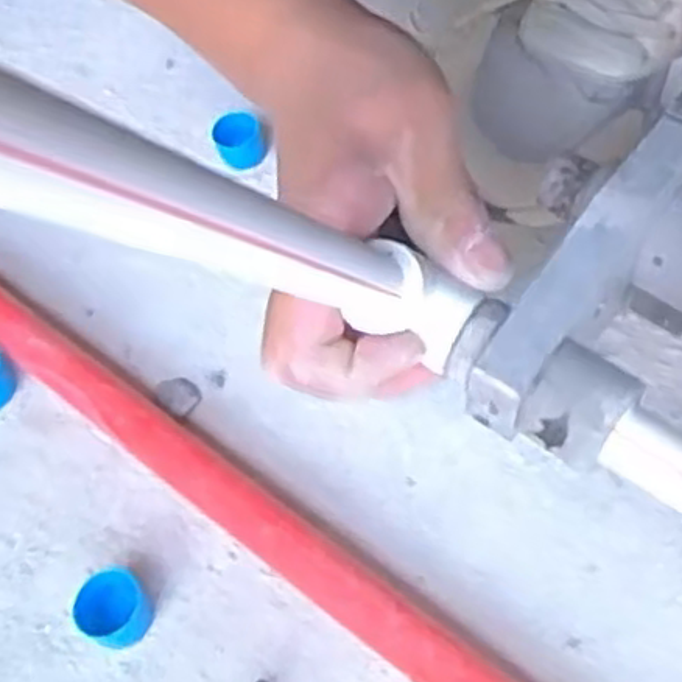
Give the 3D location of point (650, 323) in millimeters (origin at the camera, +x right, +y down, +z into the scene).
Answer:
(129, -8, 402)

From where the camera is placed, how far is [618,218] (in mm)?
316

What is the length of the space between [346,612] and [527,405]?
0.336 ft

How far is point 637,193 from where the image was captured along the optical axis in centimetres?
31.8

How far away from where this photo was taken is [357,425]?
405 millimetres

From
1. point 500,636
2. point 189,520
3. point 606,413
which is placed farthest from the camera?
point 189,520

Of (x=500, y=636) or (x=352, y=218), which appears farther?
(x=500, y=636)

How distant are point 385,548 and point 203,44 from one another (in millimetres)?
200

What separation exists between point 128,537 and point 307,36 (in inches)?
8.02

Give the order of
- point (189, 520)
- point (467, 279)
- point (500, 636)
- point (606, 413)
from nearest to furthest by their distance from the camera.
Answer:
1. point (606, 413)
2. point (467, 279)
3. point (500, 636)
4. point (189, 520)

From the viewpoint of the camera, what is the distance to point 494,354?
0.30 m

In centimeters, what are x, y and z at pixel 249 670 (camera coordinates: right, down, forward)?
(-3.0, 11.2, 37.0)

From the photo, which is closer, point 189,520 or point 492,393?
point 492,393

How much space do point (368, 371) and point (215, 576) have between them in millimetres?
120

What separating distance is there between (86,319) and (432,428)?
16.6 centimetres

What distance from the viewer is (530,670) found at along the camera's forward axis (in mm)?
348

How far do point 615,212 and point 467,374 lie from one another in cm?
7.3

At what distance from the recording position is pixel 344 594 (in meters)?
0.35

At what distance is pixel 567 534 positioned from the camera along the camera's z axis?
0.37 meters

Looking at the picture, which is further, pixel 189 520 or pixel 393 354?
pixel 189 520

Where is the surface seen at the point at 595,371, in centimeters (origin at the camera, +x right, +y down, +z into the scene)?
(7.8, 0.9, 29.9)

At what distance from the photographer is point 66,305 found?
0.46 metres

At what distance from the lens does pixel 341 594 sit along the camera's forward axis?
1.165ft
